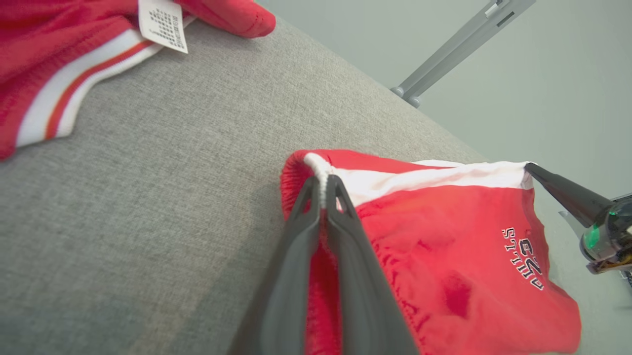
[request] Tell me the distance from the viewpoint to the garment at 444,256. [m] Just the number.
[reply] 0.168
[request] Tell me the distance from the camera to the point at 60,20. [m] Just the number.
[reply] 0.094
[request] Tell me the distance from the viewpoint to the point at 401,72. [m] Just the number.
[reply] 0.598
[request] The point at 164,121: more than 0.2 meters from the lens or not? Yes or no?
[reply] no
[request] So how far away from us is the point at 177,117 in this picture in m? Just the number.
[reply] 0.127
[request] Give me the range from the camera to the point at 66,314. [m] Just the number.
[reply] 0.076
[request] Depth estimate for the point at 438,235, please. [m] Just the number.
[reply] 0.164
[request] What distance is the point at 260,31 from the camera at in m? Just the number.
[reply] 0.172
